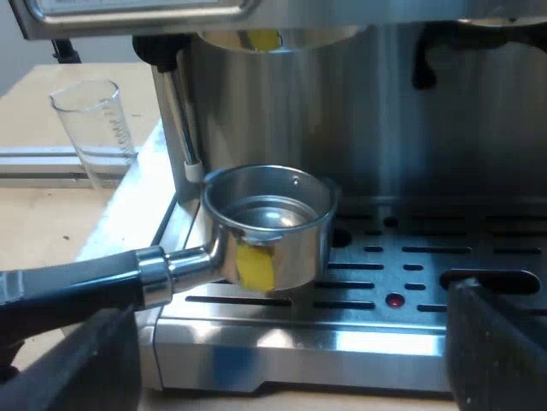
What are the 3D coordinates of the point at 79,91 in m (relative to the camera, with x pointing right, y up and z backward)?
(-0.166, 0.102, -0.433)

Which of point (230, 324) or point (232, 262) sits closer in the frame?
point (232, 262)

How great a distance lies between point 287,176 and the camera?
273mm

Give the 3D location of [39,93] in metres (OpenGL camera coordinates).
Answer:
(-0.310, 0.155, -0.676)

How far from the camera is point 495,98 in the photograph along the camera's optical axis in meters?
0.315

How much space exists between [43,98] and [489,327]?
687 millimetres

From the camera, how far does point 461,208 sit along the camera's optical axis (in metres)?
0.355

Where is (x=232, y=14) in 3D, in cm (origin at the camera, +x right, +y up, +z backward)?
(-1.8, 7.3, -19.2)

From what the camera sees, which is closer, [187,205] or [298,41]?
[298,41]

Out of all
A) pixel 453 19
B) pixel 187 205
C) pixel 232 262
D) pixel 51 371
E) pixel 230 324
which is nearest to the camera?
pixel 51 371

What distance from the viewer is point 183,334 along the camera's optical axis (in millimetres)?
304

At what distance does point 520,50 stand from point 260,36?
16.6 centimetres

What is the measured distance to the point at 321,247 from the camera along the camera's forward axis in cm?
23.4

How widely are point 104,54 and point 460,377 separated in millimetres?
931

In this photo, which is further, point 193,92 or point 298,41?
point 193,92

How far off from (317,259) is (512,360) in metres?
0.154

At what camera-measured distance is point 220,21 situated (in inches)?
7.65

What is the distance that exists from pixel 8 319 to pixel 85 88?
0.283 meters

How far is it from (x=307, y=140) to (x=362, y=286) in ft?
0.342

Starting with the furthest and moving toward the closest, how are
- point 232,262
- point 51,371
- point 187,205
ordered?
point 187,205 > point 232,262 > point 51,371

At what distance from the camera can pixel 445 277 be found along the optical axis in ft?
1.026

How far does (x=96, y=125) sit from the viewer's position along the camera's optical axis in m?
0.407

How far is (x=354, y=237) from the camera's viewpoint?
0.345 m
